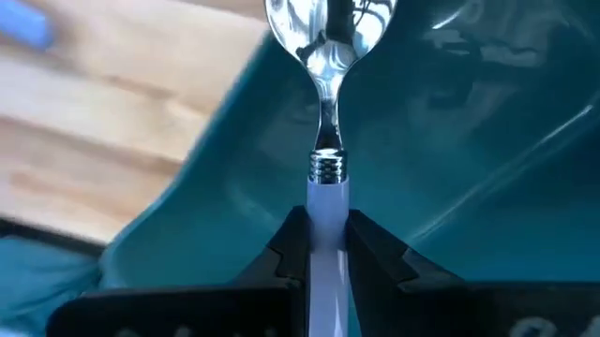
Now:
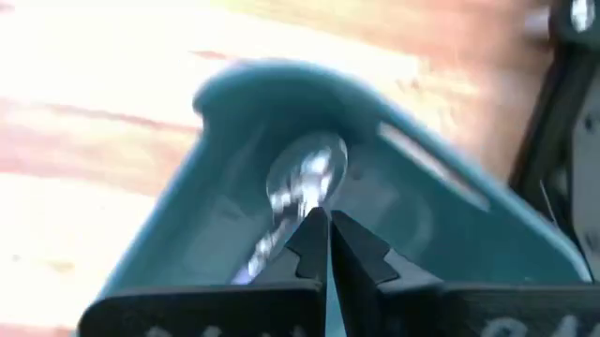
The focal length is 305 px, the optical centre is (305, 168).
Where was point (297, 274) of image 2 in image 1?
on the gripper
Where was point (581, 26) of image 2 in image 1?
out of view
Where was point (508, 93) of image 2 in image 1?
out of view
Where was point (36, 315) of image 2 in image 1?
[135, 143]
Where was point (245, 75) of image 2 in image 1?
out of view
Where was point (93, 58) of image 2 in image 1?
out of view
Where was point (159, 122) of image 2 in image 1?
out of view
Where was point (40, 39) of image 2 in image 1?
out of view
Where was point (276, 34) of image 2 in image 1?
out of view
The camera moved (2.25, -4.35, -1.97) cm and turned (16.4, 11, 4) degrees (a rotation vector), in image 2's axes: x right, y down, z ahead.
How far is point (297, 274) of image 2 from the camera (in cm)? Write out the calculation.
Same point in image 1: it moves with the camera, so can't triangulate
Depth ≈ 6.1 cm
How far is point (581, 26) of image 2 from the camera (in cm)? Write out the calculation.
Same point in image 1: out of view, so can't triangulate
Depth ≈ 13.6 cm
